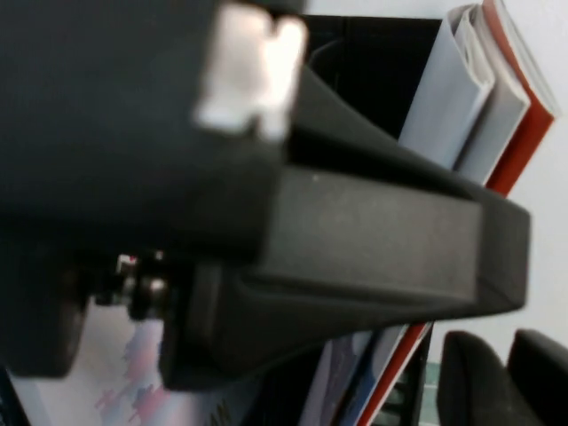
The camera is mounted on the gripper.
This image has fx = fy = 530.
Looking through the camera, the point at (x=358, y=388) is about 20 cm away.
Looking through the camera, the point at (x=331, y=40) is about 34 cm away.
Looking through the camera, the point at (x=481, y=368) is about 9 cm away.
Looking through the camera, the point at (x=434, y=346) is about 43 cm away.
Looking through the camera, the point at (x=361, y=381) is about 19 cm away.
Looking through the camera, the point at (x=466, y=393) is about 9 cm away.
